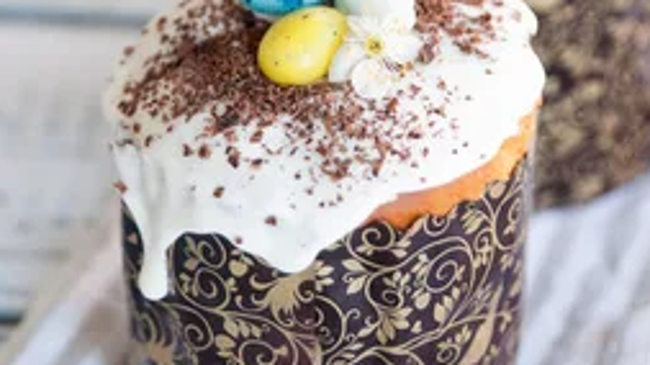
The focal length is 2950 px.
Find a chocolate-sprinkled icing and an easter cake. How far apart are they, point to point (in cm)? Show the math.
Chocolate-sprinkled icing: at (307, 132), depth ~ 53.2 cm
Easter cake: at (327, 232), depth ~ 52.4 cm
Difference in the image plane ~ 1.8 cm
Depth difference = 53.2 - 52.4 = 0.8 cm
Distance = sqrt(difference in the image plane**2 + depth difference**2) = sqrt(1.8**2 + 0.8**2) = 2.0 cm
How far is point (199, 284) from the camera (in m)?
0.54
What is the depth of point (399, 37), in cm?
54.1
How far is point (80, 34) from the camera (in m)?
0.73
